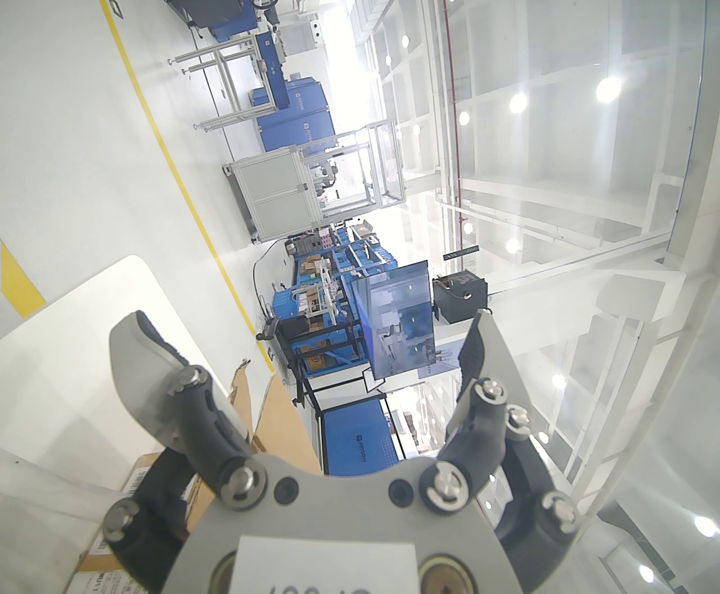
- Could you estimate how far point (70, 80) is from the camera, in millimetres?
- 1032 mm.
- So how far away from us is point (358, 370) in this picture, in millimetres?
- 3466 mm.
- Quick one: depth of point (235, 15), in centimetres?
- 284.9 cm.
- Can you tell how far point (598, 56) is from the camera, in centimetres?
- 287.8 cm.
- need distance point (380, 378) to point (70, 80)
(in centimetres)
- 337.4 cm.
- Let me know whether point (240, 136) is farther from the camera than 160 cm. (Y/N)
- Y.
